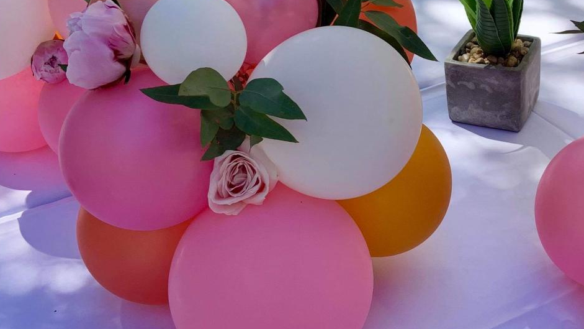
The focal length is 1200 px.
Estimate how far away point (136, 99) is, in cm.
106.6
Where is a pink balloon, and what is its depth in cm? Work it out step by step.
Position in the image: (270, 288)
Opposite edges: (175, 326), (368, 250)
Apparent span = sqrt((368 - 175)^2 + (326 - 250)^2) = 207 px
Real span: about 18.3 cm
Distance = focal length * real span / apparent span = 1200 * 18.3 / 207 = 106.1 cm
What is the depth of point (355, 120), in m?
1.041
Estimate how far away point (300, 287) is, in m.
1.053
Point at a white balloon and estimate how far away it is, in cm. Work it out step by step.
Position in the image: (344, 112)
Opposite edges: (331, 26), (355, 195)
Apparent span = sqrt((355 - 331)^2 + (195 - 26)^2) = 171 px
Real span: about 14.9 cm
Distance = focal length * real span / apparent span = 1200 * 14.9 / 171 = 104.6 cm
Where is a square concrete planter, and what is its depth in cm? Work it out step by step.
Position in the image: (493, 89)
Opposite edges: (447, 92), (537, 84)
Apparent span = sqrt((537 - 447)^2 + (92 - 84)^2) = 90 px
Real span: about 11.4 cm
Distance = focal length * real span / apparent span = 1200 * 11.4 / 90 = 152.0 cm
